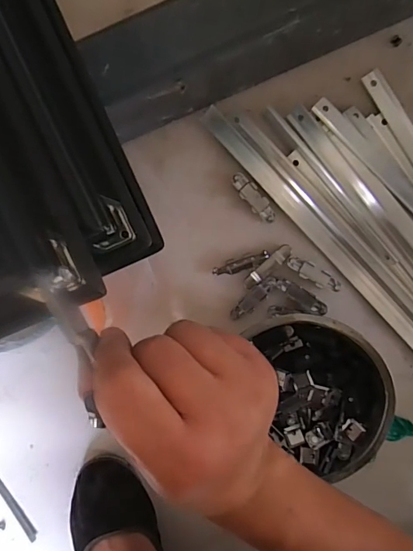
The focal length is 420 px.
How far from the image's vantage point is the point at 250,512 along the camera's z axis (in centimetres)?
22.3

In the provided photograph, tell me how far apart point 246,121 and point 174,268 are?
165 mm

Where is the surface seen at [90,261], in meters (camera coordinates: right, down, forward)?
(-0.059, -0.007, 0.221)

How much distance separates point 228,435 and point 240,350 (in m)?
0.043

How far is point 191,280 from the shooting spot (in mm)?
449

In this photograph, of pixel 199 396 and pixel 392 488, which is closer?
pixel 199 396

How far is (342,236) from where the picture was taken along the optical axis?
0.426 meters

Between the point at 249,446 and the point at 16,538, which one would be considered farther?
the point at 16,538

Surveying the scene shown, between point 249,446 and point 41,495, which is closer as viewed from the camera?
point 249,446

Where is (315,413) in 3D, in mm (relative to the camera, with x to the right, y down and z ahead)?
(113, 143, 424)

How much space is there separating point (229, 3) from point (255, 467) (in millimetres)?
331

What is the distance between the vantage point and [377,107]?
418 mm

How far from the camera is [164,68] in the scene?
13.47 inches

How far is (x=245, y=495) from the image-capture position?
0.222m

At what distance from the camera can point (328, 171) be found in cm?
42.2

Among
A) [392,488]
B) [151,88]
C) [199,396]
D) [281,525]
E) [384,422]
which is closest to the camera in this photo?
[199,396]

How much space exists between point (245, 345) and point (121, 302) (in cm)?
25.9

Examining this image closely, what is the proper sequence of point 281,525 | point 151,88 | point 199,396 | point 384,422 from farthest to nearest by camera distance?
point 384,422, point 151,88, point 281,525, point 199,396

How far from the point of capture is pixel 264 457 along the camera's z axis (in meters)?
0.233

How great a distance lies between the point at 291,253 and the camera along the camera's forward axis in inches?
17.04

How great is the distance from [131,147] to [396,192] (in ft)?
0.897

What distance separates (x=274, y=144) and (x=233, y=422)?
320 millimetres

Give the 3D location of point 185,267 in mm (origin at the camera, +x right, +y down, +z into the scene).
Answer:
(-21, -8, 448)
